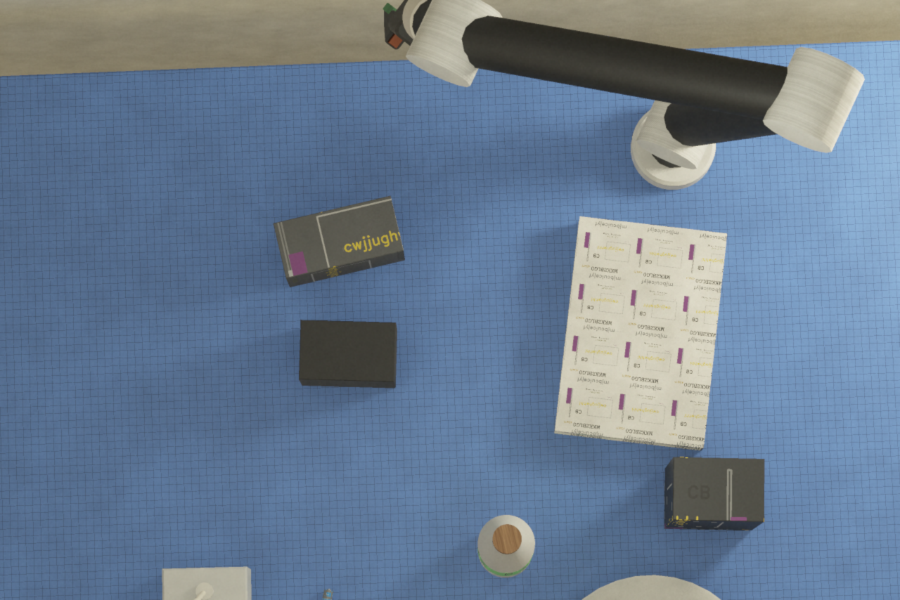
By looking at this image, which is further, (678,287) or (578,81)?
(678,287)

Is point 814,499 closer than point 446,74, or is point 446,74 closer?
point 446,74

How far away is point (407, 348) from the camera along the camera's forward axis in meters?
3.72

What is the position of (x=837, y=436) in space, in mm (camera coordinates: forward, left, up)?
(3701, -423, -149)

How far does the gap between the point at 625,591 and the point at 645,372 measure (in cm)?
23.8

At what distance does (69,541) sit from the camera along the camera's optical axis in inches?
145.39

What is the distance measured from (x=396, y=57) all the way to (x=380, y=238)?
520mm

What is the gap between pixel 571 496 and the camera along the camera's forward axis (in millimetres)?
3695

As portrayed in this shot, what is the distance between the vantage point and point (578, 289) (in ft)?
12.10

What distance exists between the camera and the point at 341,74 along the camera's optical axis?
3.75m

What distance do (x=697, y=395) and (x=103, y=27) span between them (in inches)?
31.92

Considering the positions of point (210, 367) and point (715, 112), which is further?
point (210, 367)

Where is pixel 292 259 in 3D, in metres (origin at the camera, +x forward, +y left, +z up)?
(3.650, 0.170, 0.044)

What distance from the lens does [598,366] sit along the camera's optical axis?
367.7 cm

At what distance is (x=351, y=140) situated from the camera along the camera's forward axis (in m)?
3.75

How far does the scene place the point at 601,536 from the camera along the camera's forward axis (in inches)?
145.25

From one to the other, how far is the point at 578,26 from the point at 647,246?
15.42 inches
